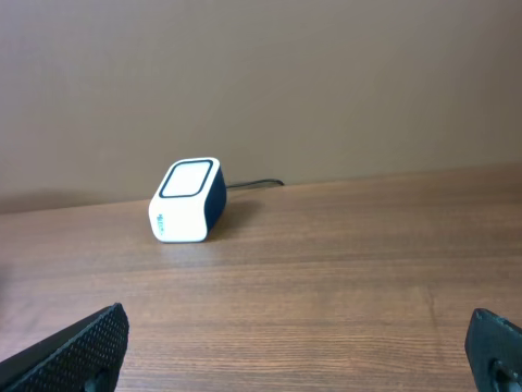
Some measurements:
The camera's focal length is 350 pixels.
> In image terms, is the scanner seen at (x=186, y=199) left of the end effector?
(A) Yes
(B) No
A
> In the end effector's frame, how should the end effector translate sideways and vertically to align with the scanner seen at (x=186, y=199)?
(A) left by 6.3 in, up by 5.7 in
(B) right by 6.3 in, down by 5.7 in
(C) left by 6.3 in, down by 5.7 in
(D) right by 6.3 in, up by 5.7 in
C
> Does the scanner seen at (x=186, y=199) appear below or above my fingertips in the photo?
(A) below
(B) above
B
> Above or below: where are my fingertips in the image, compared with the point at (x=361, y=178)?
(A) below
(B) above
A
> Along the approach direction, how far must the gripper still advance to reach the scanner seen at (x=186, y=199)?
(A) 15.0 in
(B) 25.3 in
A
